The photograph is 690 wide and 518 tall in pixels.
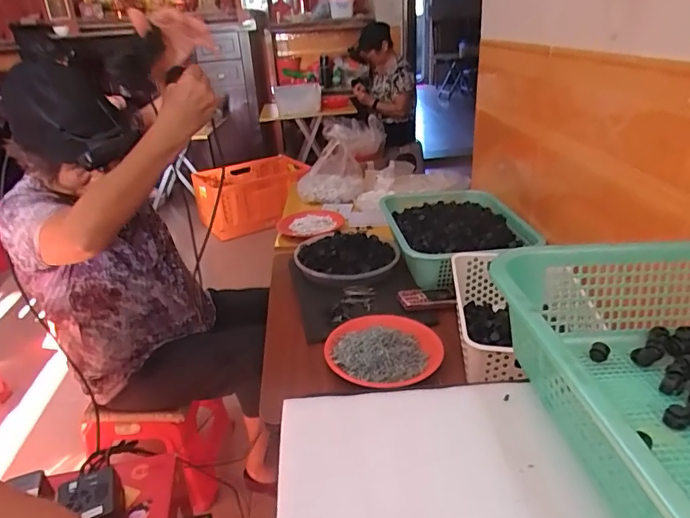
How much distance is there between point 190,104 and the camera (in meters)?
0.749

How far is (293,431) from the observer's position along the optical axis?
0.419m

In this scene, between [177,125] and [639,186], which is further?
[639,186]

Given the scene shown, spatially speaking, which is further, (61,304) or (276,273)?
(276,273)

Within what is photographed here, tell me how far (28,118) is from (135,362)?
19.81 inches

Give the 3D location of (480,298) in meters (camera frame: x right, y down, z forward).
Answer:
(0.268, 0.078, 0.987)

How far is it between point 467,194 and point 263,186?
5.395ft

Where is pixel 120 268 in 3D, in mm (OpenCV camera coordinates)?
(-442, 19, 982)

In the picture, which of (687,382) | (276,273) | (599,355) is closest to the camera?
(687,382)

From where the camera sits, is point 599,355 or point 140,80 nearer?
point 599,355

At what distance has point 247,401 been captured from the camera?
1084 millimetres

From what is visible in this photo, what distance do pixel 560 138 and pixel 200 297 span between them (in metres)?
0.920

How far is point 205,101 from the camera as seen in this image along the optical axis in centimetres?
74.6

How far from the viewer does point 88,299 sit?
100.5 centimetres

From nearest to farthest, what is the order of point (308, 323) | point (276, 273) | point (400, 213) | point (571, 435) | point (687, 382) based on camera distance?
1. point (571, 435)
2. point (687, 382)
3. point (308, 323)
4. point (276, 273)
5. point (400, 213)

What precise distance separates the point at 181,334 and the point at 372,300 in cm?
44.1

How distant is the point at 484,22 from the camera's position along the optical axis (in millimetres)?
1591

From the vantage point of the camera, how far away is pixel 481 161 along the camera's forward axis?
169.9cm

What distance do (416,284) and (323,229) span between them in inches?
20.72

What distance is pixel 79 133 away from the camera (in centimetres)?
82.6

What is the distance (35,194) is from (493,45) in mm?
1155

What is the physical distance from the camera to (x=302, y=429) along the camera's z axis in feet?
1.382

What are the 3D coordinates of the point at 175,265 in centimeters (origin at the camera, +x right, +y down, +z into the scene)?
(-38.5, 1.6, 113.4)
